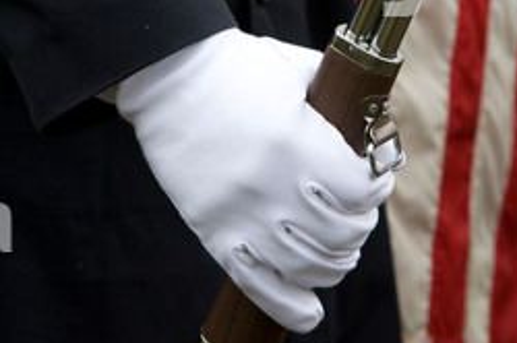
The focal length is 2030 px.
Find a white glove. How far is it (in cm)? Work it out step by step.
Pixel: (255, 168)
Opposite edges: (180, 50), (331, 284)
Apparent span = sqrt((331 - 180)**2 + (284 - 50)**2) = 278 px
Real span ~ 14.3 cm
Distance from the camera = focal length * real span / apparent span = 2030 * 14.3 / 278 = 104.4 cm
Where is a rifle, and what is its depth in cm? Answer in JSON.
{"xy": [348, 100], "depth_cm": 105.7}
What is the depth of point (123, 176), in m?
1.171
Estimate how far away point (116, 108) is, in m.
1.075
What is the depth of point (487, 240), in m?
1.494
